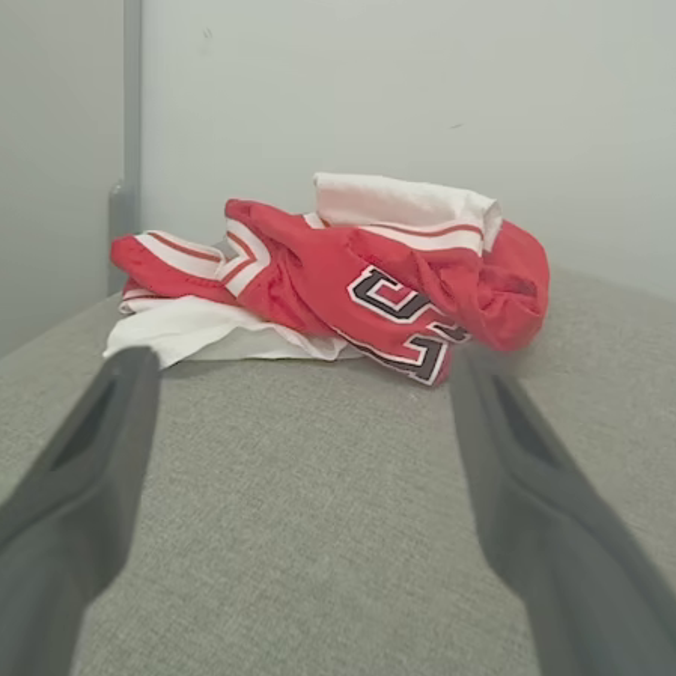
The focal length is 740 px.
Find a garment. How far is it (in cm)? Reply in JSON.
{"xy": [351, 276], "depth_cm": 37.0}
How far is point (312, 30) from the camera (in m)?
0.77
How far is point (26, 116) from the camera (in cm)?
76.8
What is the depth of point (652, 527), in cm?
29.9
